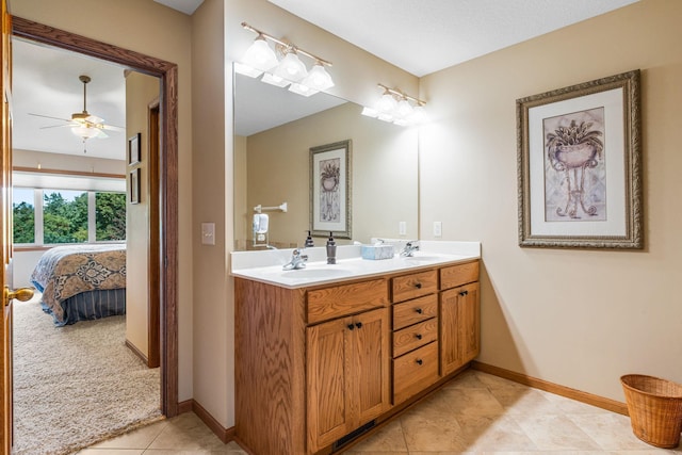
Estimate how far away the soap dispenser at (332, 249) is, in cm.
229.7
